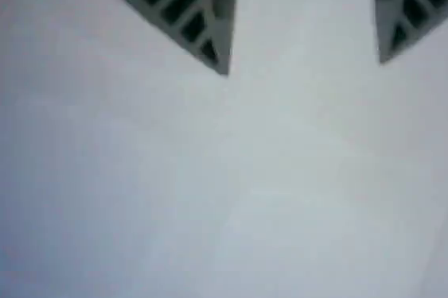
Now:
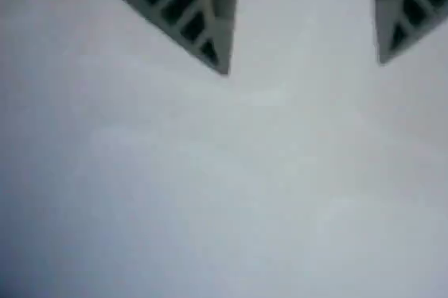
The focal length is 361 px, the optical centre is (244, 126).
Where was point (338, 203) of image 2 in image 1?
[360, 220]
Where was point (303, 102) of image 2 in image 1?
[335, 117]
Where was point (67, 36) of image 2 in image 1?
[112, 32]
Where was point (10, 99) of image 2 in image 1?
[51, 86]
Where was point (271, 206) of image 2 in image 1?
[294, 215]
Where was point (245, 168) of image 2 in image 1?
[272, 175]
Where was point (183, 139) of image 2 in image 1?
[214, 141]
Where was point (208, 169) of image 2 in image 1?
[236, 173]
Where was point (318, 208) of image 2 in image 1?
[340, 222]
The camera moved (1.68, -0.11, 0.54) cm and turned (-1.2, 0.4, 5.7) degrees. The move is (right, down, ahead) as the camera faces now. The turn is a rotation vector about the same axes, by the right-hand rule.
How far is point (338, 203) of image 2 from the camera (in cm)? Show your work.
Same point in image 1: (360, 220)
Lens distortion: small
Corrected for the turn = (360, 220) rotated by (1.2, -0.4, -5.7) degrees = (365, 200)
Shift in x = 365 - 338 = 27 px
Pixels from centre = 365 - 244 = 121 px
Depth = (focal length * move right - pixels from centre * move ahead) / shift = (361 * 1.68 - 121 * 0.54) / 27 = (606.48 - 65.34) / 27 = 541.14 / 27 = 20.0 cm
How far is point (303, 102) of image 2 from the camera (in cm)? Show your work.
Same point in image 1: (335, 117)
Lens distortion: small
Corrected for the turn = (335, 117) rotated by (1.2, -0.4, -5.7) degrees = (331, 101)
Shift in x = 331 - 303 = 28 px
Pixels from centre = 331 - 244 = 87 px
Depth = (focal length * move right - pixels from centre * move ahead) / shift = (361 * 1.68 - 87 * 0.54) / 28 = (606.48 - 46.98) / 28 = 559.5 / 28 = 20.0 cm
